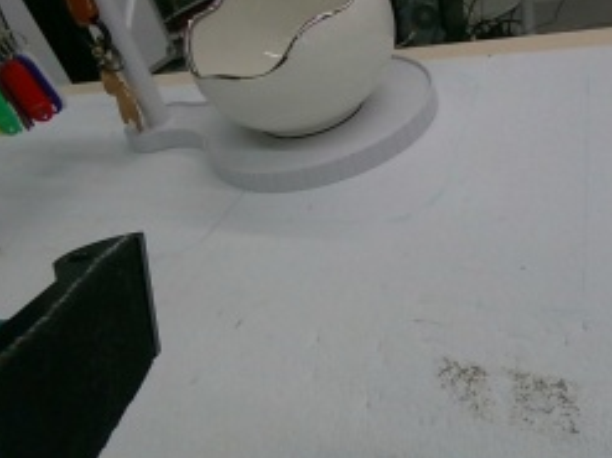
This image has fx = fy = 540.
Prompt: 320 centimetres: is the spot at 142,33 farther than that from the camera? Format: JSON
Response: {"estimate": false}

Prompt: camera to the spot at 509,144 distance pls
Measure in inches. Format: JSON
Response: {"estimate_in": 12.0}

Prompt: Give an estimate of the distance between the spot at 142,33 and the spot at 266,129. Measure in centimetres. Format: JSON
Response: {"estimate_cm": 241.5}

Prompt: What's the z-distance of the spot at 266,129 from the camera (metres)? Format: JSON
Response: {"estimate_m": 0.345}

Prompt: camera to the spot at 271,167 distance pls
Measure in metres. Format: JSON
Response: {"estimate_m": 0.336}

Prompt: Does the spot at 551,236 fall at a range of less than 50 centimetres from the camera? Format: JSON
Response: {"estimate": true}

